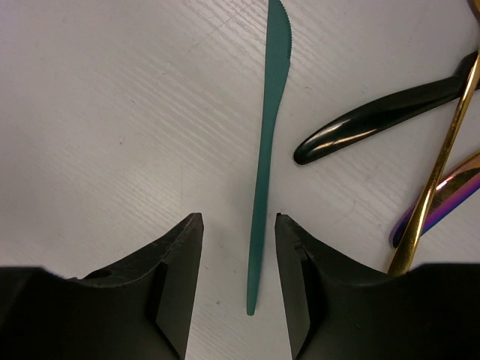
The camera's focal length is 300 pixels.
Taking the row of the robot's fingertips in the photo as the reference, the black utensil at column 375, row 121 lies above it.
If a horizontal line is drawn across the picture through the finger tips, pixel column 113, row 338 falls below it.
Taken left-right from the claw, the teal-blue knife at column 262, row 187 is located 15 millimetres to the right.
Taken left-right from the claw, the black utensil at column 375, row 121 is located 75 millimetres to the right.
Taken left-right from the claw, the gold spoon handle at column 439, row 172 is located 112 millimetres to the right.
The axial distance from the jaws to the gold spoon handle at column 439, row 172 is 28 millimetres.
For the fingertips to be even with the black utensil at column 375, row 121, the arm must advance 48 millimetres.
